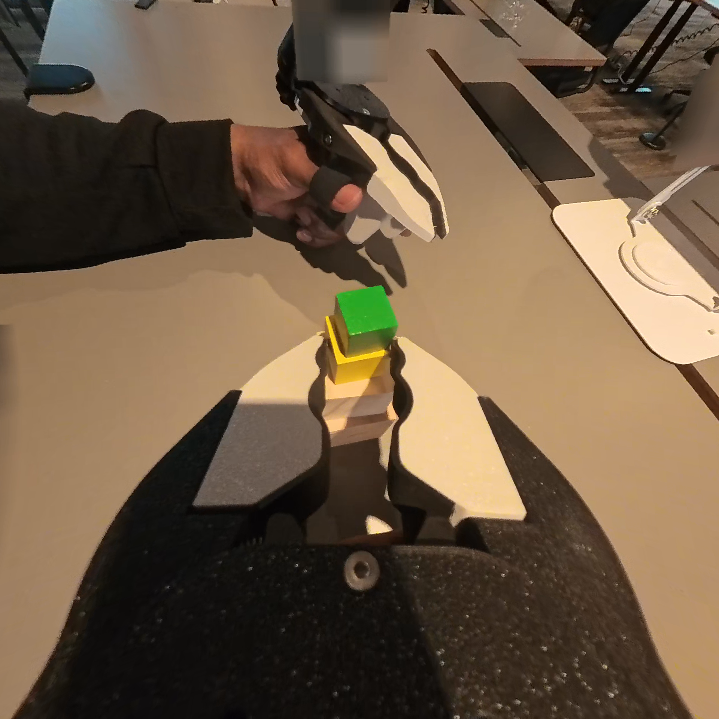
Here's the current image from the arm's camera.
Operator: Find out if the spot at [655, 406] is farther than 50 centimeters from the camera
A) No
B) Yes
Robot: A
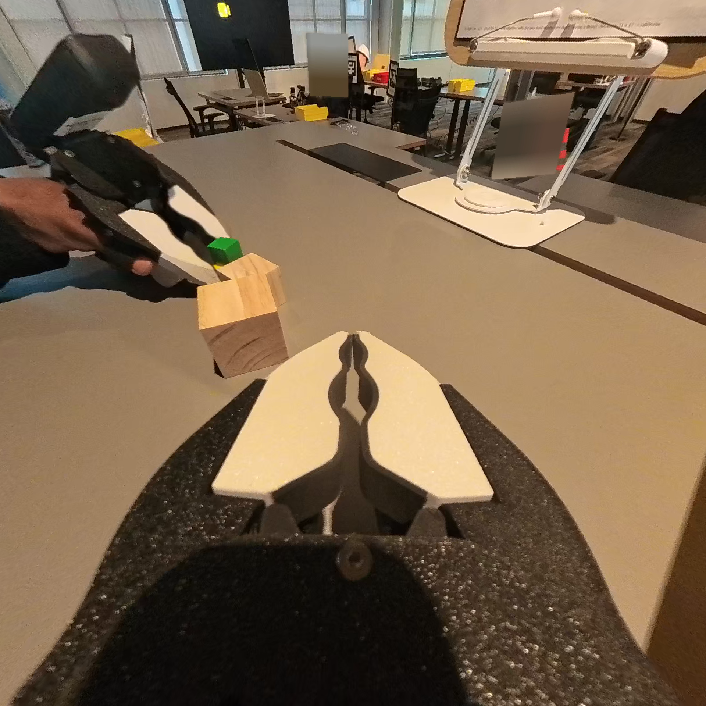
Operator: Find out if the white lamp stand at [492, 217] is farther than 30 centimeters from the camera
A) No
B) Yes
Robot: B
